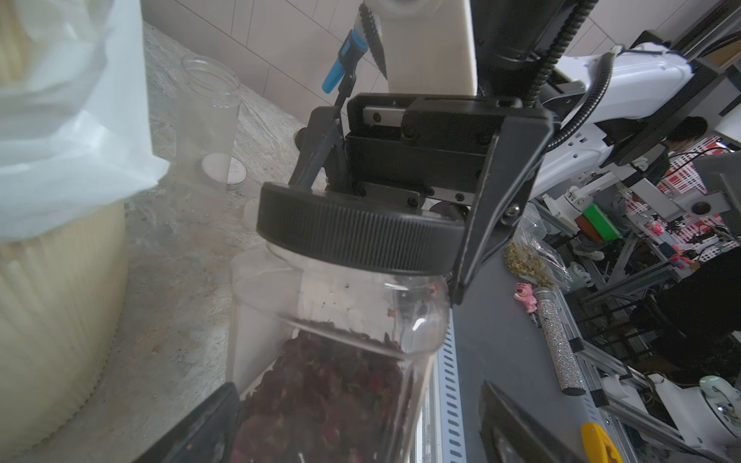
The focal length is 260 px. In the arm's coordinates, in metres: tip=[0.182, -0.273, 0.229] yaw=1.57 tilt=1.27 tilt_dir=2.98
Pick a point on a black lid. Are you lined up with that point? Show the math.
Black lid: pixel (333, 216)
Spot straight below the gripper: (250, 460)
Gap right in the image ≈ -0.032 m (measured in the arm's xy plane; from this camera angle, the point appears right of the landing spot)
Gap up in the image ≈ 0.029 m
Image right, in the arm's axes = (cos(yaw), sin(yaw)) = (cos(1.57), sin(1.57)) = (0.001, 1.000)
Image up, in the arm's axes = (-sin(yaw), cos(yaw)) = (-1.000, 0.001)
Move = gap right * image right + gap up * image up = -0.032 * (0.001, 1.000) + 0.029 * (-1.000, 0.001) = (-0.029, -0.032) m
Target = tip + move = (0.182, -0.273) + (-0.029, -0.032) = (0.153, -0.305) m
Length of the move = sqrt((-0.029)^2 + (-0.032)^2) = 0.043 m
Lined up (within 0.02 m)? 0.043 >= 0.02, so no
